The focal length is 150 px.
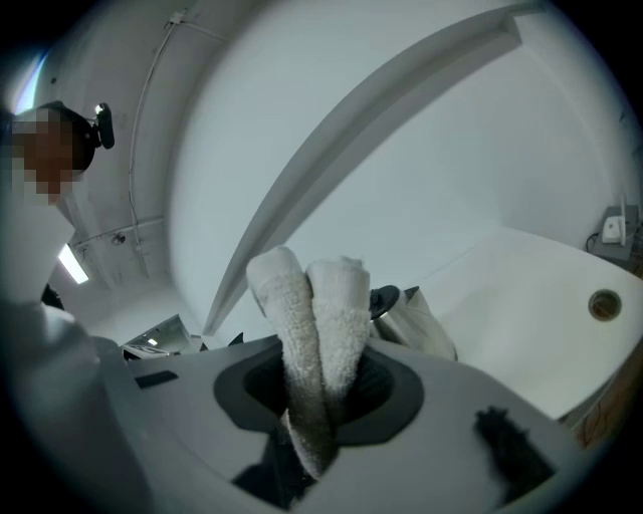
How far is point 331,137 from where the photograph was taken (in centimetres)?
52.2

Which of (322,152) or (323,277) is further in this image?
(322,152)

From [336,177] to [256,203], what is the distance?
37.3cm

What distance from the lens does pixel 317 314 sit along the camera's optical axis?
79 mm

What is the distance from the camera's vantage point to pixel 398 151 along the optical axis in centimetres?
47.4

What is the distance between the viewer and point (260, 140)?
21.30 inches

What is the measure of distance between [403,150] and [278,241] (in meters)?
0.752

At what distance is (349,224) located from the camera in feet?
2.141

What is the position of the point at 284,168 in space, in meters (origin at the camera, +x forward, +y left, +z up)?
(0.532, 0.143, 0.337)

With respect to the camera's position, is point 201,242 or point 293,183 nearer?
point 293,183

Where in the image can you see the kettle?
(408, 319)

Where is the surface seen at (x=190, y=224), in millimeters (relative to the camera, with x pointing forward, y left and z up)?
(1065, 1144, 269)

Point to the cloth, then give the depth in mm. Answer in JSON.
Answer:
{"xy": [319, 311], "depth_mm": 78}

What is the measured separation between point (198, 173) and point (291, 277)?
1294 millimetres

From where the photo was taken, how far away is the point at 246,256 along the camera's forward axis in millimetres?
1014

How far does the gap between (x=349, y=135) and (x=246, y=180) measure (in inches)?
19.73

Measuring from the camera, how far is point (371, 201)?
1.908 feet

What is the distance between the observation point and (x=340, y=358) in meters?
0.067

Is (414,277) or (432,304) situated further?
(414,277)
